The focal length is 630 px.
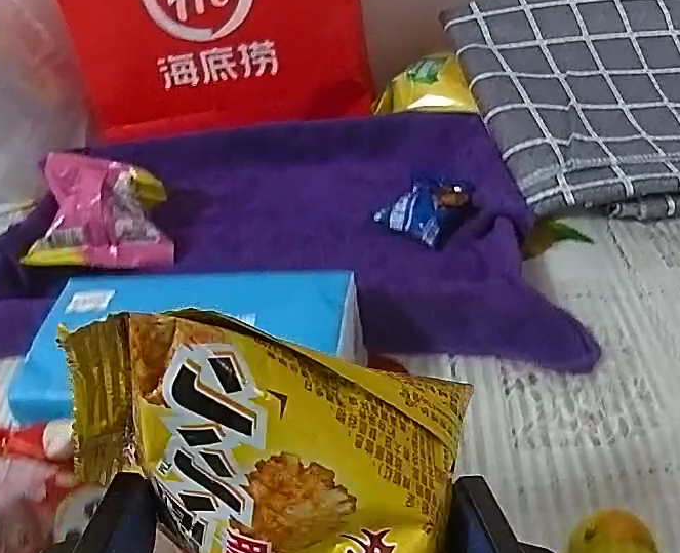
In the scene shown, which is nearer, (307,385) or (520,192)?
(307,385)

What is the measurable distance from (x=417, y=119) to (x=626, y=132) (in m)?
0.16

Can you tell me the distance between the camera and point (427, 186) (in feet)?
1.34

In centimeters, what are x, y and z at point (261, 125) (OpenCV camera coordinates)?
(-6.1, -11.9, 48.6)

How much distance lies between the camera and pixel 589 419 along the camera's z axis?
0.28m

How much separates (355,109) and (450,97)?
0.07 meters

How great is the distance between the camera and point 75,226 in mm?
391

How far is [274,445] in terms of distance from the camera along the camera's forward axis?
10.0cm

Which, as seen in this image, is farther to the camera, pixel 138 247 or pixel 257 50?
pixel 257 50

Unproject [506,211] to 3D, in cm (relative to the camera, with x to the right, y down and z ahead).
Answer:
(9.5, -3.8, 35.4)

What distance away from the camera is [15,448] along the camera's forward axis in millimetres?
239

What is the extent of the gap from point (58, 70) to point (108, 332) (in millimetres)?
489

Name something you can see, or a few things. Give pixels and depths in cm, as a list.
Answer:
- yellow snack bag (288, 481): 9.9 cm

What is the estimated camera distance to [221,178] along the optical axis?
491mm

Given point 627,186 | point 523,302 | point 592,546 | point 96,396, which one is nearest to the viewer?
point 96,396

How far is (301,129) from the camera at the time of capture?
48.2 centimetres

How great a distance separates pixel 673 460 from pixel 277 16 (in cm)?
38.4

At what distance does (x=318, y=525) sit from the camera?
0.324 ft
